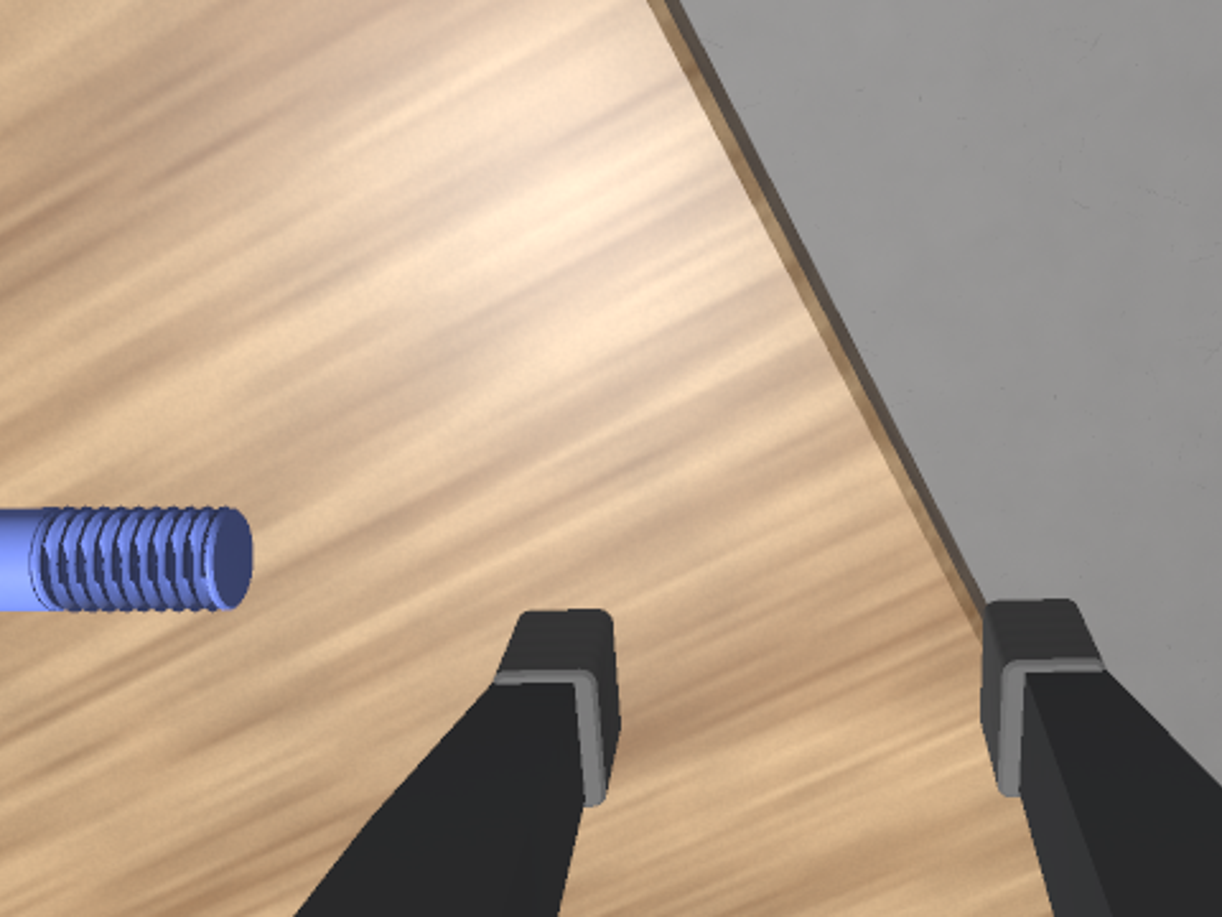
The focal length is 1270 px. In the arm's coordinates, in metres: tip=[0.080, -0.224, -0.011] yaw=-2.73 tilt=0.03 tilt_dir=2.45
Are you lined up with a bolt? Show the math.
Bolt: pixel (113, 559)
Where the gripper would land: (791, 484)
Gap right in the image ~ -0.098 m
Gap up in the image ~ 0.000 m
Image right, in the arm's axes = (cos(yaw), sin(yaw)) = (cos(-2.73), sin(-2.73)) = (-0.916, -0.400)
Image up, in the arm's axes = (-sin(yaw), cos(yaw)) = (0.400, -0.916)
Move = gap right * image right + gap up * image up = -0.098 * (-0.916, -0.400) + 0.000 * (0.400, -0.916) = (0.090, 0.039) m
New position = tip + move = (0.080, -0.224) + (0.090, 0.039) = (0.170, -0.185) m
Length of the move = sqrt(0.090**2 + 0.039**2) = 0.098 m
Lined up (within 0.02 m)? 0.098 >= 0.02, so no
